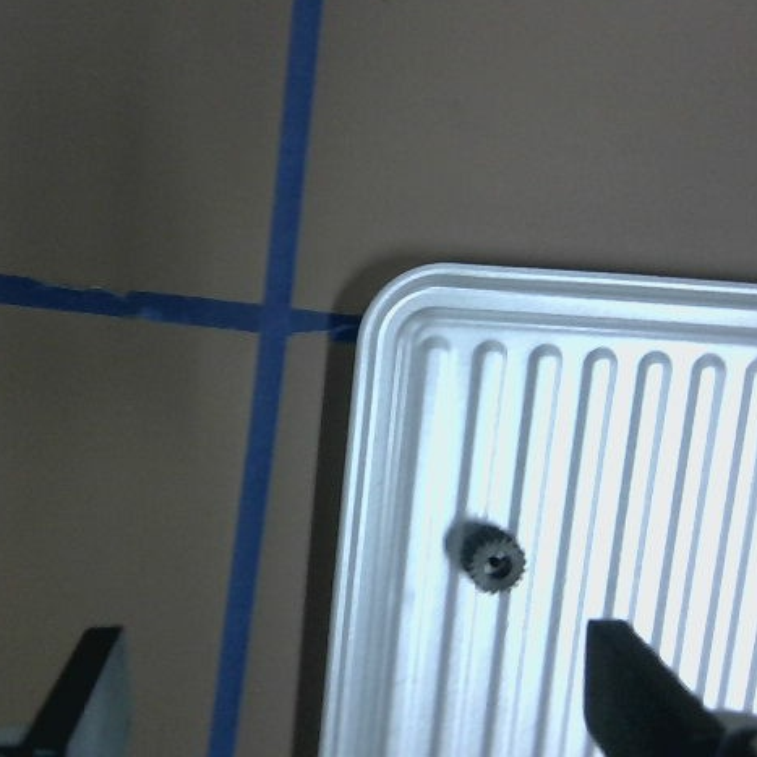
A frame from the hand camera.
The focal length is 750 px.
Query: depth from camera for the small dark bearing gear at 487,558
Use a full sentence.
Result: From the viewpoint of this photo, the small dark bearing gear at 487,558 is 26.2 centimetres away.
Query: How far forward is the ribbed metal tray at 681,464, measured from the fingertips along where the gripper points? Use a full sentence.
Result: The fingertips would draw level with the ribbed metal tray at 681,464 after a forward move of 11.6 centimetres.
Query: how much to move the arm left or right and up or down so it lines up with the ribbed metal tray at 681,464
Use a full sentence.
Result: To face the ribbed metal tray at 681,464 head-on, the hand should translate 12.8 centimetres to the right and 1.0 centimetres up.
